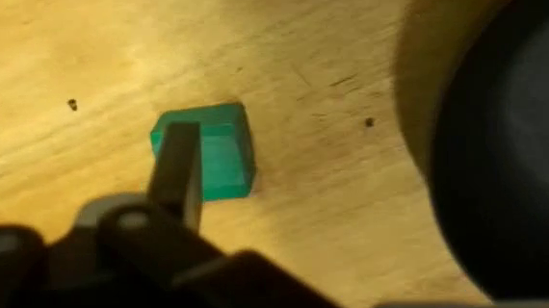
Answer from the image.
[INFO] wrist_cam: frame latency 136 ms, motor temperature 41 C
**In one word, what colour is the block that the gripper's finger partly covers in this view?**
Green

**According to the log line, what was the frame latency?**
136 ms

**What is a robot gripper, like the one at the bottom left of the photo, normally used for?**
It is used to grasp and move objects.

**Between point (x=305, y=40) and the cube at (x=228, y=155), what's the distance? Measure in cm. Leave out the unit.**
7.3

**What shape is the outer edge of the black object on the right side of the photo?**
Round and curved

